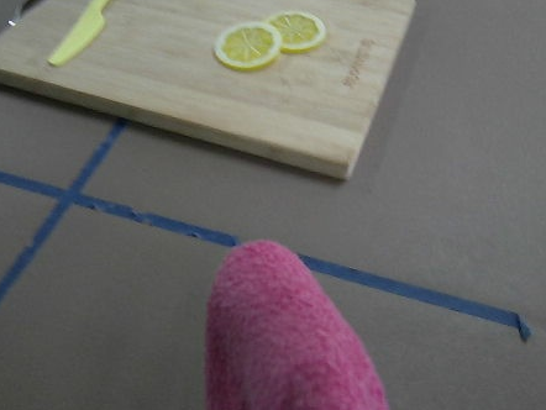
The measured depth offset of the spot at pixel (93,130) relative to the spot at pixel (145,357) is 118 mm.
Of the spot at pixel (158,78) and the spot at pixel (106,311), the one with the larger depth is the spot at pixel (158,78).
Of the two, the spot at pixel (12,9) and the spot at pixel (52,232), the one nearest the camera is the spot at pixel (52,232).
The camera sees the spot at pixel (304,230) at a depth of 386 mm.
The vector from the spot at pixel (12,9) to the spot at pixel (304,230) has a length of 377 mm.
